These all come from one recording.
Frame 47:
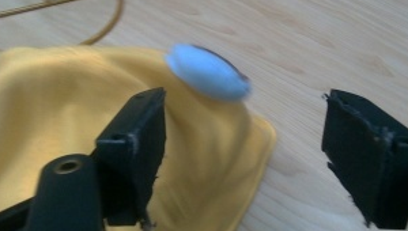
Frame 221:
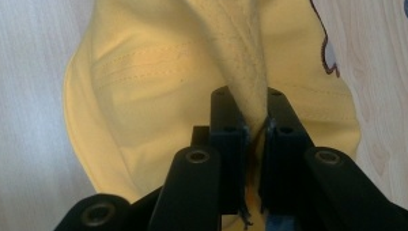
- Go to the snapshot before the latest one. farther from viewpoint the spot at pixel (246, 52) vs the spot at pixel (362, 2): The spot at pixel (362, 2).
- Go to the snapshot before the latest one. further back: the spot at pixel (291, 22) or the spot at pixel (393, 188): The spot at pixel (291, 22).
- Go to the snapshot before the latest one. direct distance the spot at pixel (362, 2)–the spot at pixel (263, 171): 285 mm.
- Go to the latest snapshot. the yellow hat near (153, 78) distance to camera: 137 mm.
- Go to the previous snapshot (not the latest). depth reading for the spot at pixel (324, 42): 330 mm.
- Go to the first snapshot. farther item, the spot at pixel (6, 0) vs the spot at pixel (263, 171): The spot at pixel (6, 0).
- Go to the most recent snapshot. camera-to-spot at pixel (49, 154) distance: 291 mm.
